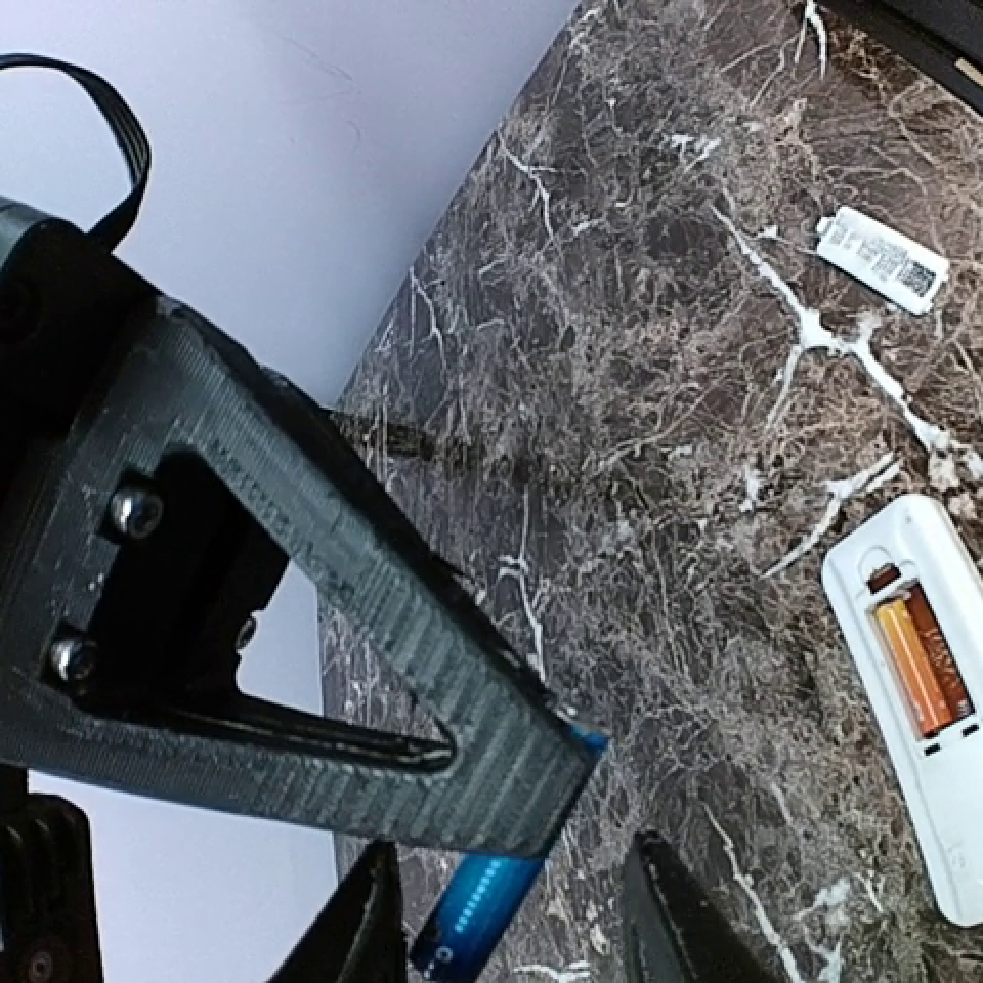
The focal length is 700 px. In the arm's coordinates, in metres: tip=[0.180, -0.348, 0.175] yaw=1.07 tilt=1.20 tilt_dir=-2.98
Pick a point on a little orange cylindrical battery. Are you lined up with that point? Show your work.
Little orange cylindrical battery: pixel (918, 680)
Spot straight below the gripper: (938, 783)
Gap right in the picture ≈ -0.003 m
Gap up in the picture ≈ 0.032 m
Picture right, in the arm's axes = (cos(yaw), sin(yaw)) = (cos(1.07), sin(1.07)) = (0.480, 0.877)
Picture up, in the arm's axes = (-sin(yaw), cos(yaw)) = (-0.877, 0.480)
Move = gap right · picture right + gap up · picture up = -0.003 · (0.480, 0.877) + 0.032 · (-0.877, 0.480) = (-0.030, 0.013) m
Target = tip + move = (0.180, -0.348) + (-0.030, 0.013) = (0.150, -0.335) m
Distance to move = √((-0.030)² + 0.013²) = 0.033 m
Lined up (within 0.02 m)? 0.033 ≥ 0.02, so no
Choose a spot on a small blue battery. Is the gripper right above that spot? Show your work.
Small blue battery: pixel (486, 891)
Spot straight below the gripper: (938, 783)
Gap right in the picture ≈ 0.010 m (measured parallel to the ground, though from here the point appears left of the landing spot)
Gap up in the picture ≈ -0.001 m
Picture right, in the arm's axes = (cos(yaw), sin(yaw)) = (cos(1.07), sin(1.07)) = (0.480, 0.877)
Picture up, in the arm's axes = (-sin(yaw), cos(yaw)) = (-0.877, 0.480)
Move = gap right · picture right + gap up · picture up = 0.010 · (0.480, 0.877) + (-0.001) · (-0.877, 0.480) = (0.006, 0.008) m
Target = tip + move = (0.180, -0.348) + (0.006, 0.008) = (0.186, -0.340) m
Distance to move = √(0.006² + 0.008²) = 0.010 m
Lined up (within 0.02 m)? 0.010 < 0.02, so yes
